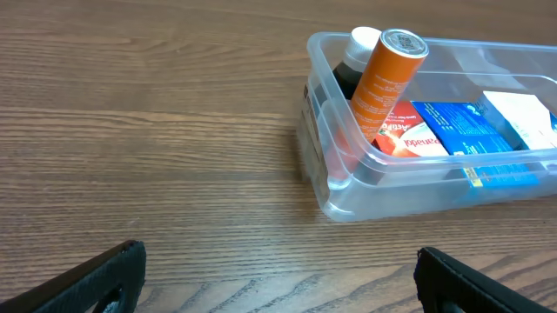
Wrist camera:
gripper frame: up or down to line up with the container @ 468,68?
up
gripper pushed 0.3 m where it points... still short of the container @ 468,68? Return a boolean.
false
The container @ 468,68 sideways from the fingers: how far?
0.188 m to the right
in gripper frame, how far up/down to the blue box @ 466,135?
0.031 m down
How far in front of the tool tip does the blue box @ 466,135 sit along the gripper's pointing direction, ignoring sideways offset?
approximately 0.190 m
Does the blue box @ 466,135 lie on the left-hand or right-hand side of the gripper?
right
